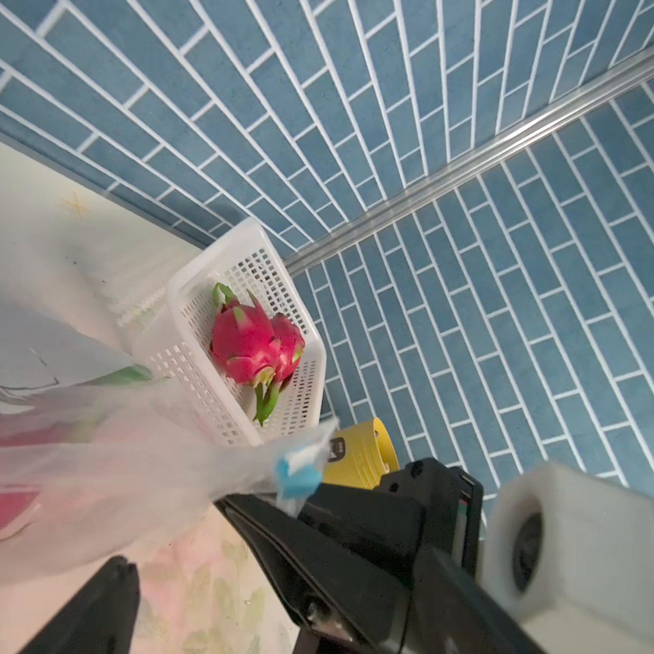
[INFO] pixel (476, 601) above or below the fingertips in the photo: Below.
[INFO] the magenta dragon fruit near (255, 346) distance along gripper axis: 36.1 cm.
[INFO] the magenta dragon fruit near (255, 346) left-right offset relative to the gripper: Left 2.5 cm.
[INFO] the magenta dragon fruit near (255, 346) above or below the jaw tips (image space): Above.
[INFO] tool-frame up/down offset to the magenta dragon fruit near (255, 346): Down 12.1 cm.
